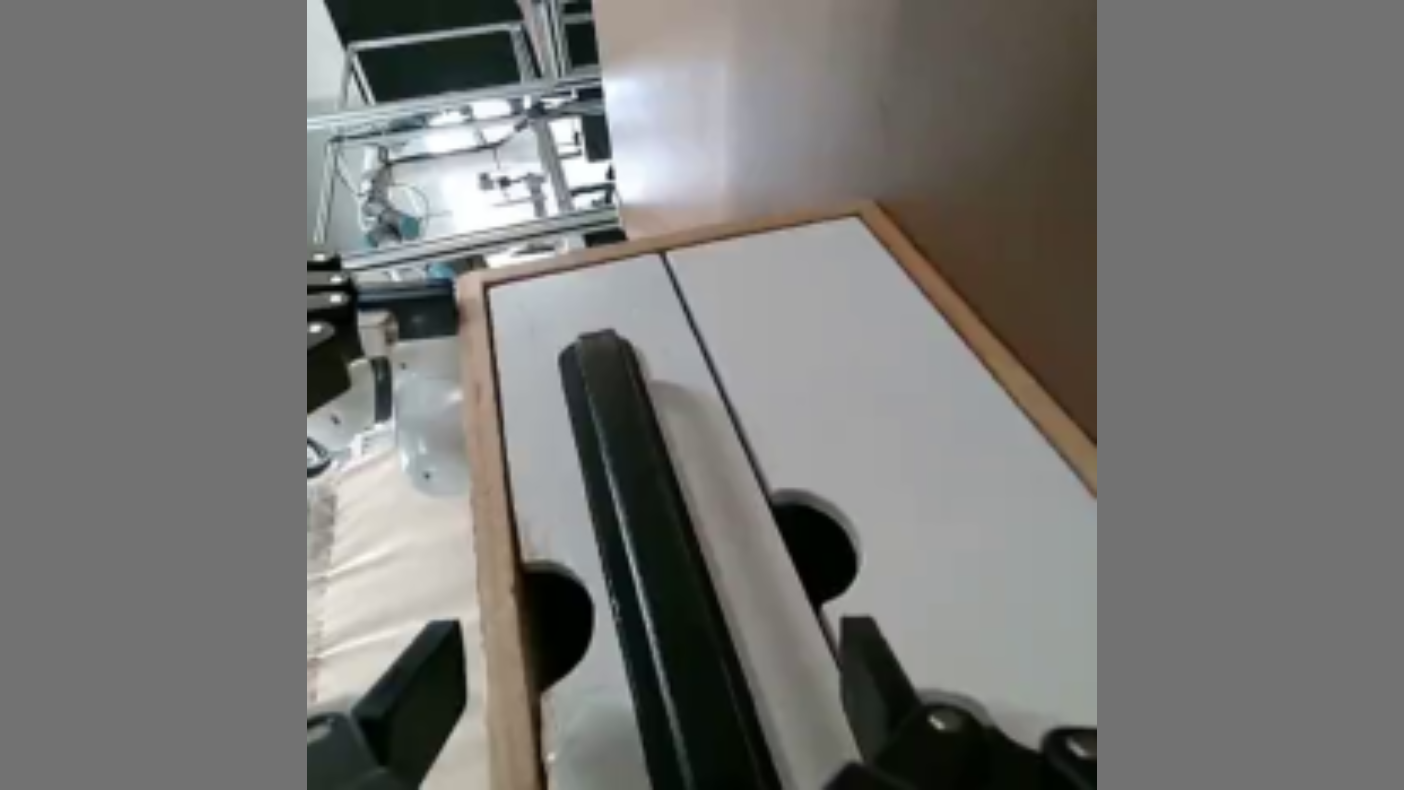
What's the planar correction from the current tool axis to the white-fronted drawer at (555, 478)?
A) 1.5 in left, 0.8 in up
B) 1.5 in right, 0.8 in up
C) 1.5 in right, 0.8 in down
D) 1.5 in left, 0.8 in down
A
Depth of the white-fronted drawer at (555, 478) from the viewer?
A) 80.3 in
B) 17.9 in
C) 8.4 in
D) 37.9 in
C
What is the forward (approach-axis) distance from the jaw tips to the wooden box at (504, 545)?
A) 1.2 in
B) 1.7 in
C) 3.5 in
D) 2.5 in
B
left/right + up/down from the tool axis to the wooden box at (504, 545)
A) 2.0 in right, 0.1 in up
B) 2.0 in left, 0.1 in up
B
